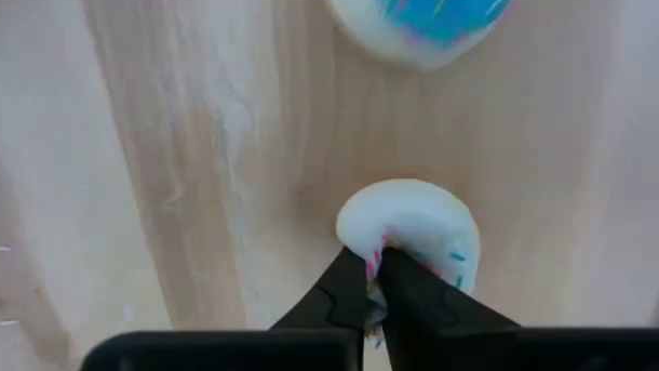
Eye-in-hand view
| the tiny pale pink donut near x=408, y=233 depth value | 0.10m |
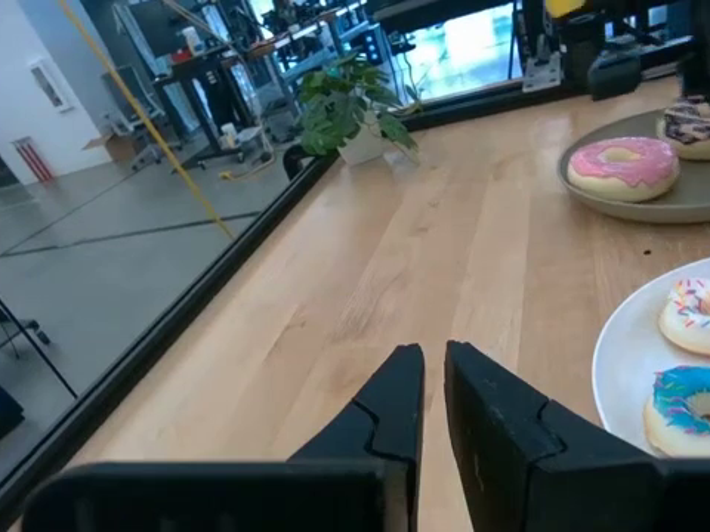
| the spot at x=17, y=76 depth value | 4.64m |
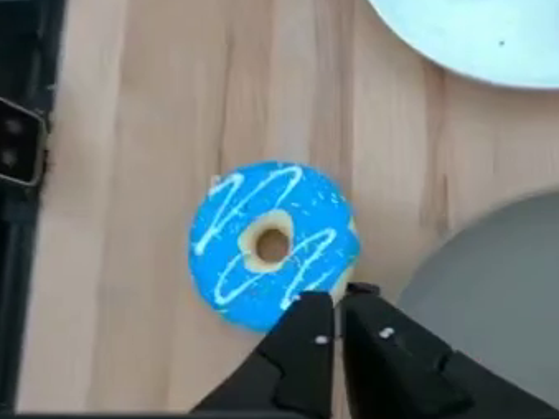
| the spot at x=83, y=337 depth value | 0.29m |
